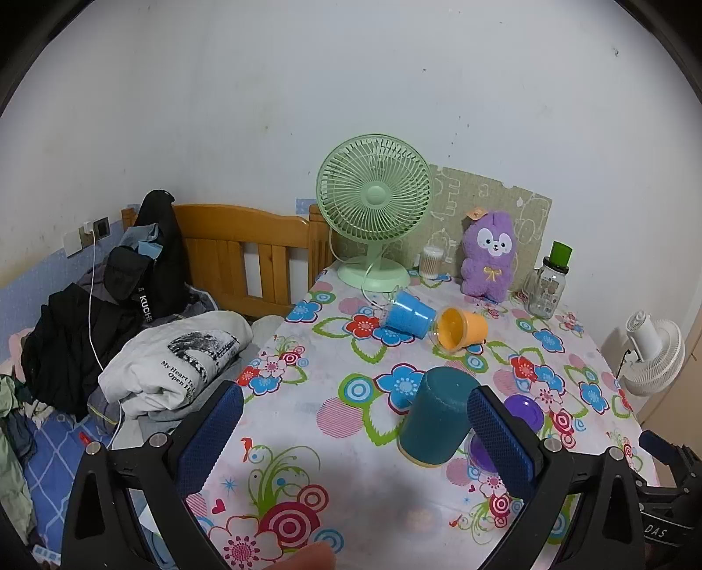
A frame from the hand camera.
The distance between the lens and the spot at <506, 158> is 51.9 cm.
Measured point to point, the purple plush toy at <489, 252> and the teal cup at <435, 417> are 48.1 cm apart.
Comparing the teal cup at <435, 417> with the orange cup at <461, 328>, the nearer to the camera is the teal cup.
Of the blue cup at <406, 314> and the cotton swab jar at <431, 262>, the one with the larger depth is the cotton swab jar.
Of the pair the spot at <290, 432> and the purple plush toy at <489, 252>, the one farther out is the purple plush toy at <489, 252>.
The camera is separated from the green desk fan at <373, 206> by 45.6 cm.
The spot at <470, 362> appears at a camera distance of 40.4 cm.
